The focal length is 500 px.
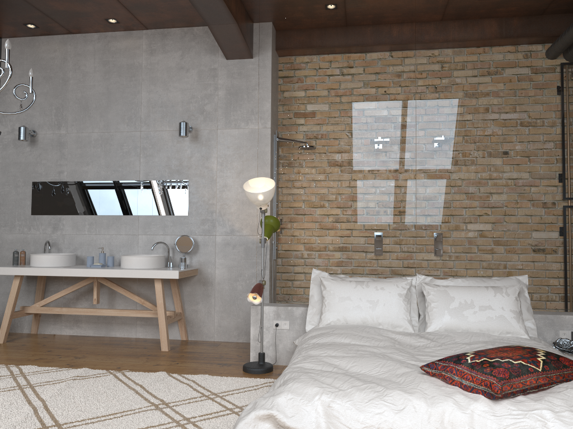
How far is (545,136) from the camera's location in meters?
4.16

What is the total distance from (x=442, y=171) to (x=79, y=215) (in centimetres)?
385

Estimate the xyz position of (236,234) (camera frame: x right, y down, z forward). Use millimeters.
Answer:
(-518, 208, 5189)

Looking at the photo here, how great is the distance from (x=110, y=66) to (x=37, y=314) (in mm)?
2855

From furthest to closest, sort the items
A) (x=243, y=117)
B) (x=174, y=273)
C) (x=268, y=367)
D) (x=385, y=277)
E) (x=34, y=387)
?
(x=243, y=117), (x=174, y=273), (x=385, y=277), (x=268, y=367), (x=34, y=387)

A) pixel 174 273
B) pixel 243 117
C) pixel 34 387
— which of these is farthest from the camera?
pixel 243 117

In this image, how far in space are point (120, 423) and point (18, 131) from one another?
3.86 meters

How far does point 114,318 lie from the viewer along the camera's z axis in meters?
5.36

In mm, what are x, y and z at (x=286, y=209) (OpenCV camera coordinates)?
(-3, -48, 4480)

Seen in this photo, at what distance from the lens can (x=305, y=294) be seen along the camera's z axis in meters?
4.42

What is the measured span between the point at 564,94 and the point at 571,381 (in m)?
2.72

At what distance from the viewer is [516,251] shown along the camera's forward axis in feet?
13.6

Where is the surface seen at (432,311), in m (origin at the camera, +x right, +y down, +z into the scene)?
(1.08, 0.72, 3.67)

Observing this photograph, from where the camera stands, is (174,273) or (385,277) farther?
(174,273)

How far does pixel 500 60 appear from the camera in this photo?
4.25 metres

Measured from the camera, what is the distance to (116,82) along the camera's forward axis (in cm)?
549

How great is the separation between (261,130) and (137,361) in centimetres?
232

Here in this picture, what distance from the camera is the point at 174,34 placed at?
541 cm

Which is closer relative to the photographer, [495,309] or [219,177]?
[495,309]

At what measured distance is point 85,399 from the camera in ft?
10.7

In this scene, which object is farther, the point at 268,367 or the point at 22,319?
the point at 22,319

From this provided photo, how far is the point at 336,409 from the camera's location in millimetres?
2155

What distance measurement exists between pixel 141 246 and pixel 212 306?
1025 mm
